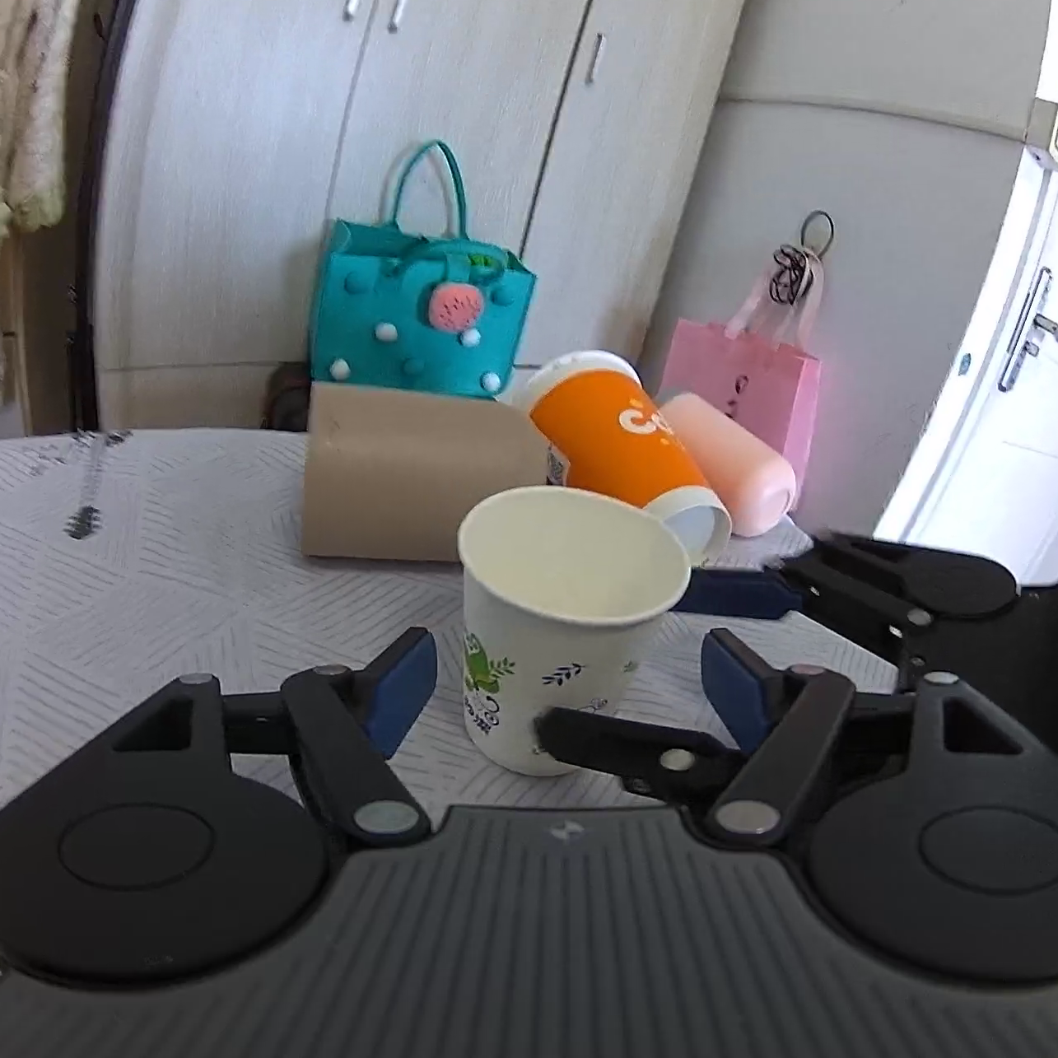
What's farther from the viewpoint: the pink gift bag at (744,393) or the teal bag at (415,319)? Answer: pink gift bag
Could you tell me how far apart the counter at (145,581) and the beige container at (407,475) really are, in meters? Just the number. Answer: 0.123
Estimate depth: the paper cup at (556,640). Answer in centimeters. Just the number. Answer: 15.5
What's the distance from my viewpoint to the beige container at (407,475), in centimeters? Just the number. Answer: 24.0
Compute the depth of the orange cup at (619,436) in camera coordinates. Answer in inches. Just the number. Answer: 12.5
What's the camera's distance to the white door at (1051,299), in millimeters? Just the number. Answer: 715
